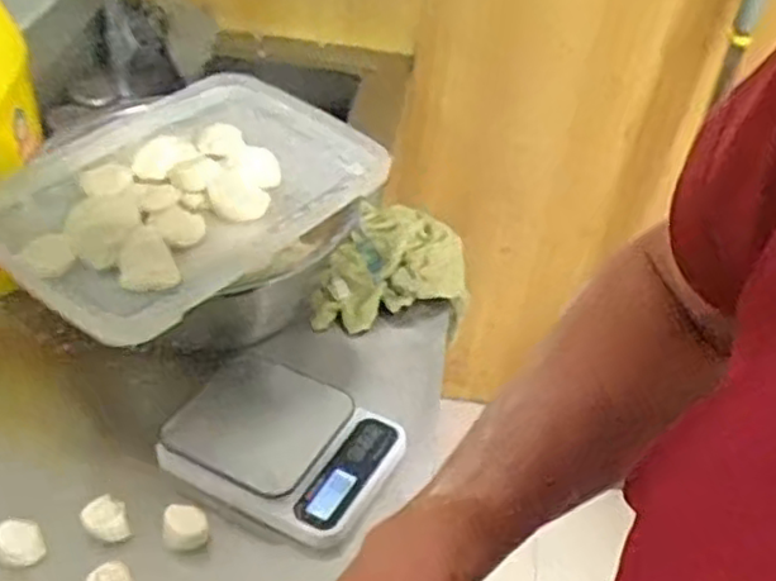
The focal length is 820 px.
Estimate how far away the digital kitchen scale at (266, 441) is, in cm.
73.4
